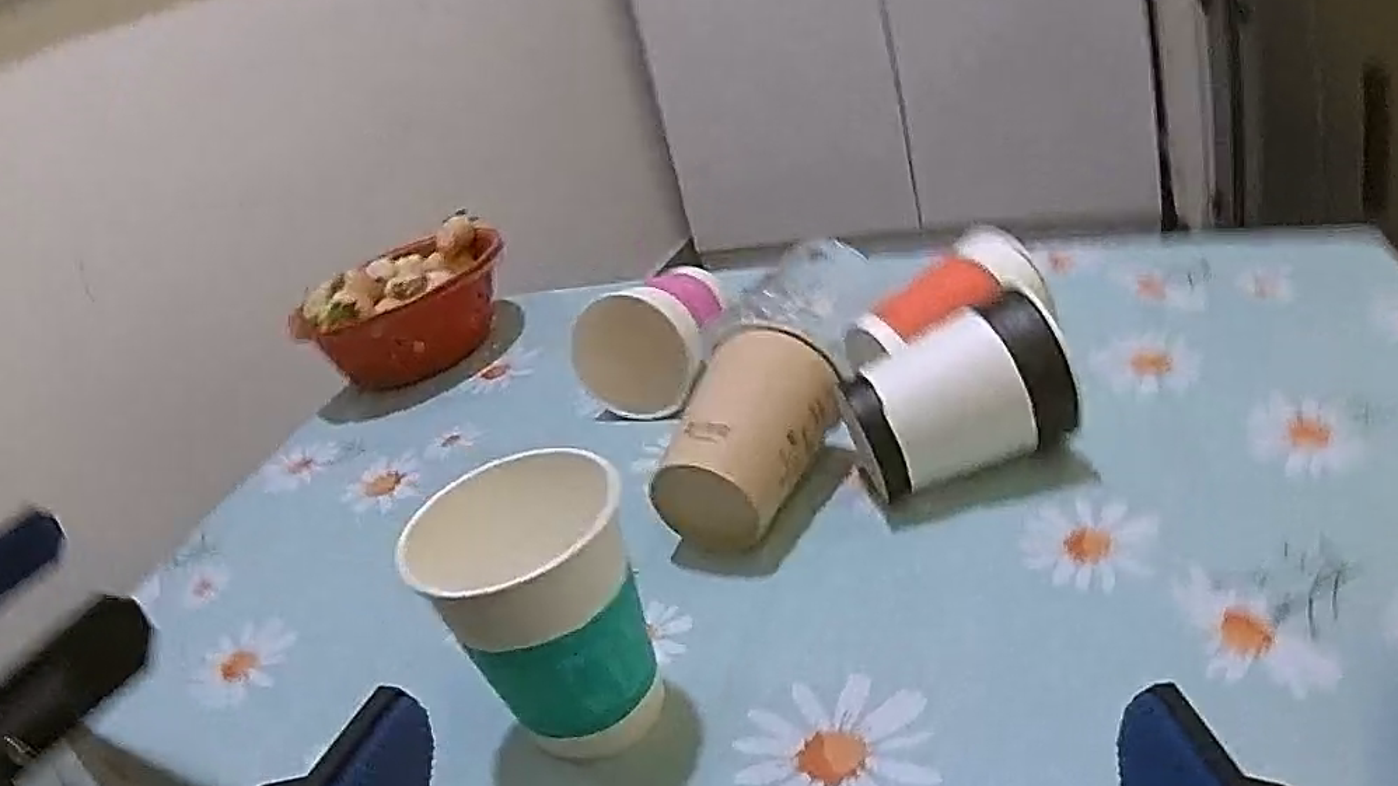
Operator: In standard image coordinates, is the x value of the black-and-white cup at [963, 394] less than half the image width?
Robot: no
Operator: Would rotating the camera to the right push the black-and-white cup at [963, 394] further from the centre of view?
Robot: no
